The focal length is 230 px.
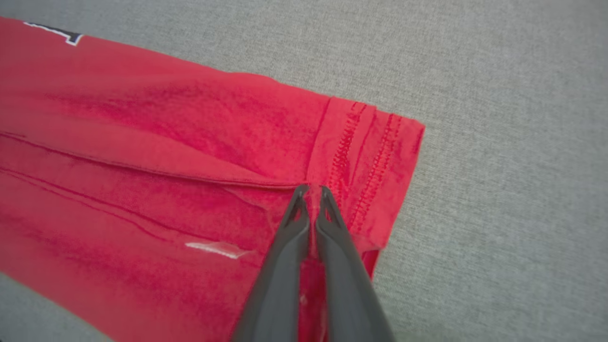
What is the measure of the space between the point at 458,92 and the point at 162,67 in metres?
0.18

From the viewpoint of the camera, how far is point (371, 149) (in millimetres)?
116

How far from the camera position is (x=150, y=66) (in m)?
0.14

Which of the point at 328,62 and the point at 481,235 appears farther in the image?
the point at 328,62

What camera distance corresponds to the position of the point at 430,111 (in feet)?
0.43

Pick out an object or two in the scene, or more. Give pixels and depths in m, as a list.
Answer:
- hem (370, 157): 0.115 m

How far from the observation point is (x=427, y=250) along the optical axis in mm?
110

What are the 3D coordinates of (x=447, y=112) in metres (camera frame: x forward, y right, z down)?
(0.130, 0.082, -0.033)

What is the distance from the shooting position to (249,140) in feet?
0.41

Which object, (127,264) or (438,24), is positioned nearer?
(127,264)

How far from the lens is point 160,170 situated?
4.87 inches

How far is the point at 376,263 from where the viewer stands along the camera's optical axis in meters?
0.11

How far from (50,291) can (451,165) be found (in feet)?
0.73

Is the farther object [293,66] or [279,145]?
[293,66]

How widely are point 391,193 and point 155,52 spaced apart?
16.7cm

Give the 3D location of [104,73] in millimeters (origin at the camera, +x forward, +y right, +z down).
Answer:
(143, -126, -62)

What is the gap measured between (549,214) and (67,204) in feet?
0.84

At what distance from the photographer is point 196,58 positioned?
0.15 meters
